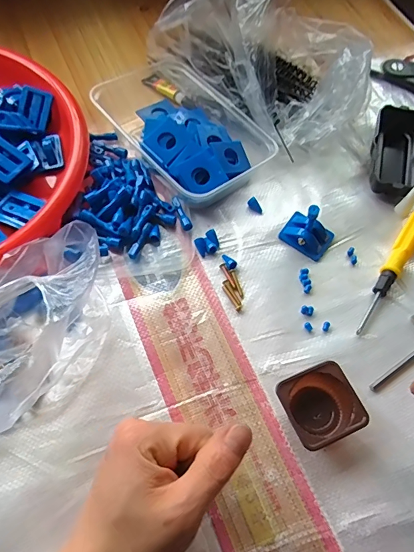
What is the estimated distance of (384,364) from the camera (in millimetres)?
326

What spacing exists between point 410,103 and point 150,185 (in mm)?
337

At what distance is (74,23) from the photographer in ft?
1.865

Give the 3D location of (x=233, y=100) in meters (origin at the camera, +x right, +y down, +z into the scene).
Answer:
(0.029, -0.180, 0.447)

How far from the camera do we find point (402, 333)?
1.120 feet

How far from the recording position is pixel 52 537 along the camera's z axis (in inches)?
10.05

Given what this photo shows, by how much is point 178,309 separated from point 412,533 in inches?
9.55

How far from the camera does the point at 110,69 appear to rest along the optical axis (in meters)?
0.517

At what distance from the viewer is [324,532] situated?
0.850ft

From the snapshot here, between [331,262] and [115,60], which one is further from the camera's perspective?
[115,60]

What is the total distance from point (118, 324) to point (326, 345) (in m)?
0.176

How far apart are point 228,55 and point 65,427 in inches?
15.32

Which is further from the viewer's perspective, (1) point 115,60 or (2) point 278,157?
(1) point 115,60

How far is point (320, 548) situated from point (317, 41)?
50.0 centimetres

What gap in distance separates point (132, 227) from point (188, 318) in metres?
0.100

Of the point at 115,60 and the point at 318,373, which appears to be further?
the point at 115,60

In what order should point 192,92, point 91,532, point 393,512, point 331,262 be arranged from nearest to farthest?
point 91,532
point 393,512
point 331,262
point 192,92

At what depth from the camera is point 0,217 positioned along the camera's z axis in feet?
1.238

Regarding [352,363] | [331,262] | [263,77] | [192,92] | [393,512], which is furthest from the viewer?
[192,92]

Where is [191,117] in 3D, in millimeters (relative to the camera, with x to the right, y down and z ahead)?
(-15, -161, 444)

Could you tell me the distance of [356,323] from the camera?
0.343 meters

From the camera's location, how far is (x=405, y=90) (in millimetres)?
509

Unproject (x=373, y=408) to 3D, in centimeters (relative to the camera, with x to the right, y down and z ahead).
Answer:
(13.2, 10.6, 30.7)
